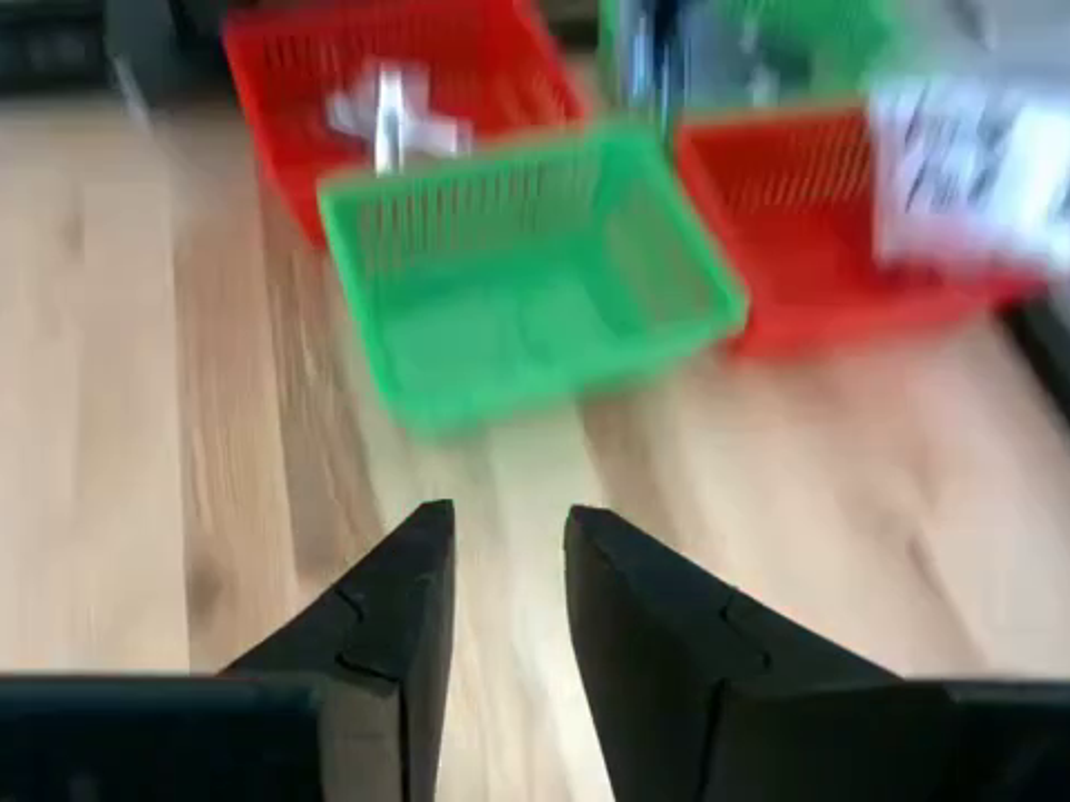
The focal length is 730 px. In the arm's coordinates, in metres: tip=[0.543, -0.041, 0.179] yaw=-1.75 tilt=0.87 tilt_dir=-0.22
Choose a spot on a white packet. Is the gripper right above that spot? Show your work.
White packet: at (966, 145)
Going straight down, the gripper lands at: (448, 693)
Gap right in the picture ≈ 0.219 m
Gap up in the picture ≈ 0.210 m
Picture right, in the arm's axes = (cos(yaw), sin(yaw)) = (cos(-1.75), sin(-1.75)) = (-0.178, -0.984)
Picture up, in the arm's axes = (-sin(yaw), cos(yaw)) = (0.984, -0.178)
Move = gap right · picture right + gap up · picture up = 0.219 · (-0.178, -0.984) + 0.210 · (0.984, -0.178) = (0.168, -0.253) m
Target = tip + move = (0.543, -0.041) + (0.168, -0.253) = (0.711, -0.294) m
Length of the move = √(0.168² + (-0.253)²) = 0.304 m
Lined up (within 0.02 m)? 0.304 ≥ 0.02, so no
